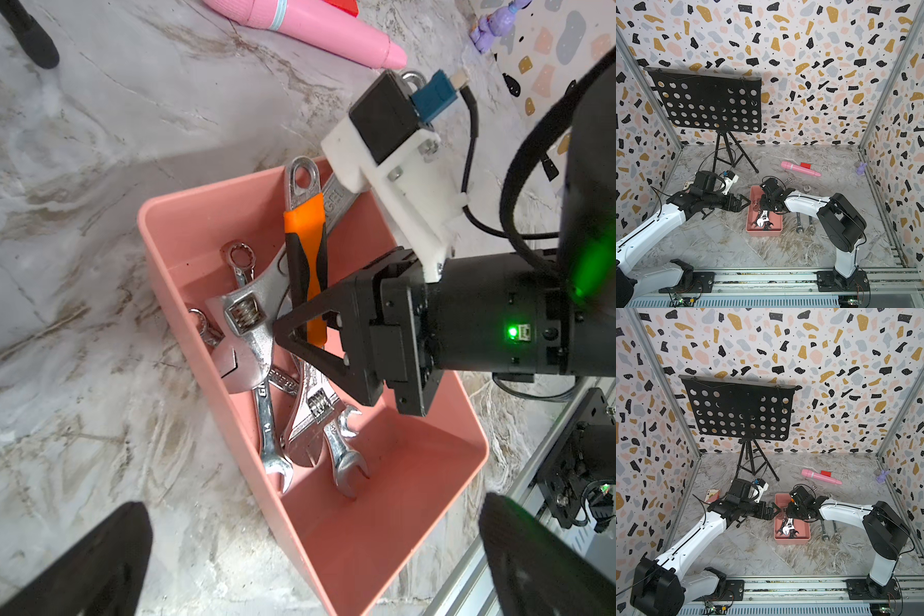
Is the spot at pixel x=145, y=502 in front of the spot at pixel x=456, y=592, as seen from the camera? Yes.
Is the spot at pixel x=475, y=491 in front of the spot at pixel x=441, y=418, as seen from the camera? No.
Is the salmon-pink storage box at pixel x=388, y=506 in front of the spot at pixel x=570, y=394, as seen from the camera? Yes.
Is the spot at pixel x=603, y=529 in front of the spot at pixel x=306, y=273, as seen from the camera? No.
